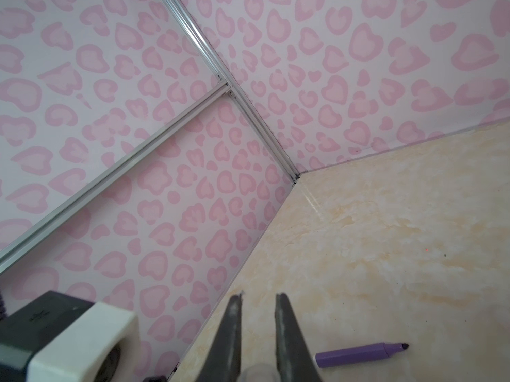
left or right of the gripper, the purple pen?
right
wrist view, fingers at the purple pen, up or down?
down
